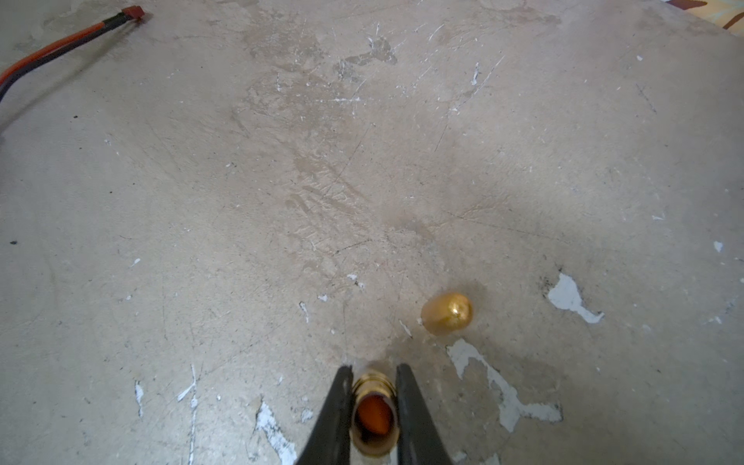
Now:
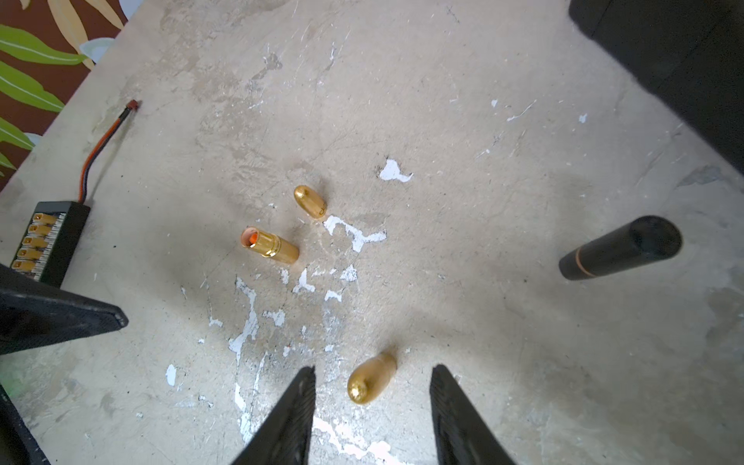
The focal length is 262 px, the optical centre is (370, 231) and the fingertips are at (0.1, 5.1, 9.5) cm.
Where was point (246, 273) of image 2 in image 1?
[283, 401]
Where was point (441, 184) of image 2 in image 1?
[650, 350]
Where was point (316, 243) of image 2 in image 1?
[430, 384]
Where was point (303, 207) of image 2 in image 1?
[440, 320]
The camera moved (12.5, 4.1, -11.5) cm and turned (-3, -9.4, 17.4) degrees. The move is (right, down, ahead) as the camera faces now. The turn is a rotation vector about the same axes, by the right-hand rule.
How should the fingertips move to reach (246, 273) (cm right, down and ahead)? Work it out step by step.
Match in image 1: (283, 401)
Lens distortion: small
Without the rotation = (283, 401) rotated by (3, 9.4, -17.4) degrees = (379, 389)
Shift in x = 379 − 246 = 133 px
Pixels from centre = 379 − 370 = 9 px
Depth = (focal length × move right − pixels from centre × move ahead) ÷ shift = (262 × 12.5 − 9 × (-11.5)) ÷ 133 = (3275 − (-103.5)) ÷ 133 = 3378.5 ÷ 133 = 25.4 cm
Right of the camera ≈ -12.0 cm
Down from the camera ≈ 3.8 cm
Offset = (right, down, depth) − fingertips = (-12.0, 3.8, 25.4) − (0.1, 5.1, 9.5) = (-12.1, -1.3, 15.9) cm
Between the fingers? no
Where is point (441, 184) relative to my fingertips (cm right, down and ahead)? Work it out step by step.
Match in image 1: (650, 350)
Lens distortion: small
Without the rotation = (650, 350) rotated by (3, 9.4, -17.4) degrees = (785, 245)
Shift in x = 785 − 441 = 344 px
Pixels from centre = 785 − 370 = 415 px
Depth = (focal length × move right − pixels from centre × move ahead) ÷ shift = (262 × 12.5 − 415 × (-11.5)) ÷ 344 = (3275 − (-4772.5)) ÷ 344 = 8047.5 ÷ 344 = 23.4 cm
Right of the camera ≈ 6.4 cm
Down from the camera ≈ -3.9 cm
Offset = (right, down, depth) − fingertips = (6.4, -3.9, 23.4) − (0.1, 5.1, 9.5) = (6.3, -9.0, 13.9) cm
Between the fingers? no
